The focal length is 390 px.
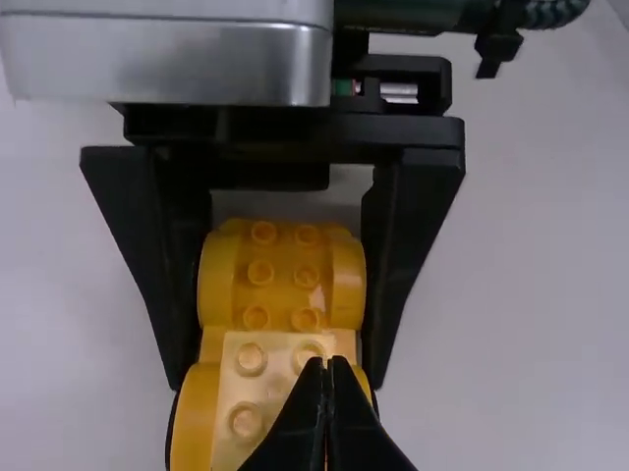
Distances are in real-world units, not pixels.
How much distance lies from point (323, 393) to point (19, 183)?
0.559ft

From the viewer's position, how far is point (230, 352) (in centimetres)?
10.5

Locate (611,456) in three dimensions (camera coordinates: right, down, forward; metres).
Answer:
(0.107, 0.081, 0.142)

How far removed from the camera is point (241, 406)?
0.099 meters

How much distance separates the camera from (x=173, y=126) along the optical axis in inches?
3.91

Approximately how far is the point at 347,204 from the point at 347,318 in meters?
0.070

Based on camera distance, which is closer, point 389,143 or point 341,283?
point 389,143

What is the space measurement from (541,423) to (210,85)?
0.163 m

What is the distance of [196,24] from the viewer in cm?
4.7

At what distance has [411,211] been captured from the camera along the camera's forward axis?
0.107 meters

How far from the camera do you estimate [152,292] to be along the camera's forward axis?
11.4cm

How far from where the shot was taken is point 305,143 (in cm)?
10.3

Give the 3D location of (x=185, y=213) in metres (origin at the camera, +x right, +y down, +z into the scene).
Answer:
(-0.045, -0.008, 0.125)

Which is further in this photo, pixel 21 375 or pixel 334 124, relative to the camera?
pixel 21 375

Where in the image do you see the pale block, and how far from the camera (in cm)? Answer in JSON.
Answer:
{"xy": [258, 388], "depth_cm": 10.2}

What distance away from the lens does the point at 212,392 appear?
0.103 m

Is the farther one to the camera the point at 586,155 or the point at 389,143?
the point at 586,155

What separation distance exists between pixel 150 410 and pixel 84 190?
0.100 m
